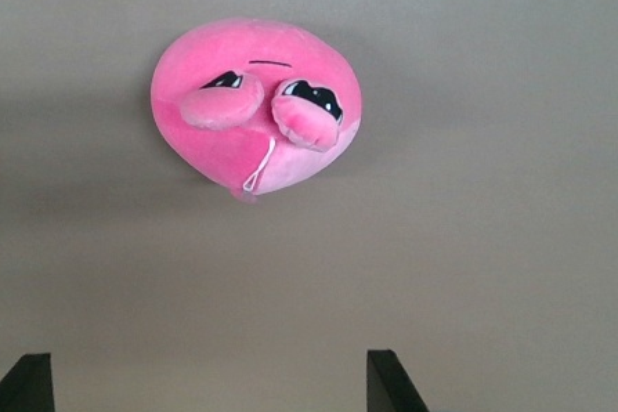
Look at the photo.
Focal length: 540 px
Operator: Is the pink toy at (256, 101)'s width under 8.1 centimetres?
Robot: No.
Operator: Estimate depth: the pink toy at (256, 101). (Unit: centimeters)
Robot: 37.2 centimetres.
